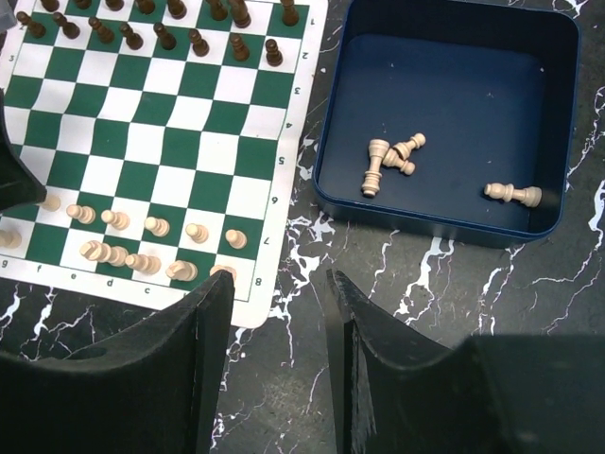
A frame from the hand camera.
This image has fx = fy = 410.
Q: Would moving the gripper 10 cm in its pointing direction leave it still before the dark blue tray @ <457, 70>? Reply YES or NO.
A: YES
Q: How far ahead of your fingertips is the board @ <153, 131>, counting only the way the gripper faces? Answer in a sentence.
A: Along the tool axis, the board @ <153, 131> sits beyond the tool tip by 24.7 cm.
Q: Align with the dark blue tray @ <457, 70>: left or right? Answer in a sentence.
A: Relative to my fingers, the dark blue tray @ <457, 70> is on my right.
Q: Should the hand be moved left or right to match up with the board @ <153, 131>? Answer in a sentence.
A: With the gripper as reference, the board @ <153, 131> sits to the left.
